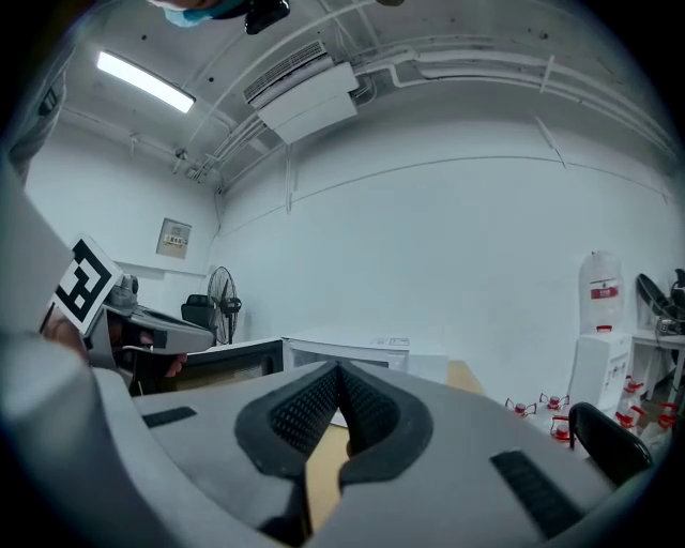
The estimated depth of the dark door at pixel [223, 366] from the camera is 274 millimetres.
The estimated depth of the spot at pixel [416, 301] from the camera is 910 millimetres.
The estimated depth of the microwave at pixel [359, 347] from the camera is 360 millimetres.
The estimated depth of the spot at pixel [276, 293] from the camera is 1368 millimetres.
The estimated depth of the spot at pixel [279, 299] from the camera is 1345 millimetres.
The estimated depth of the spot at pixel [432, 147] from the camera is 968 millimetres.
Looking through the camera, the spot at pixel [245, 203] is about 1817 millimetres away.
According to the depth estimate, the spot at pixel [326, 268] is 1190 millimetres from the camera.
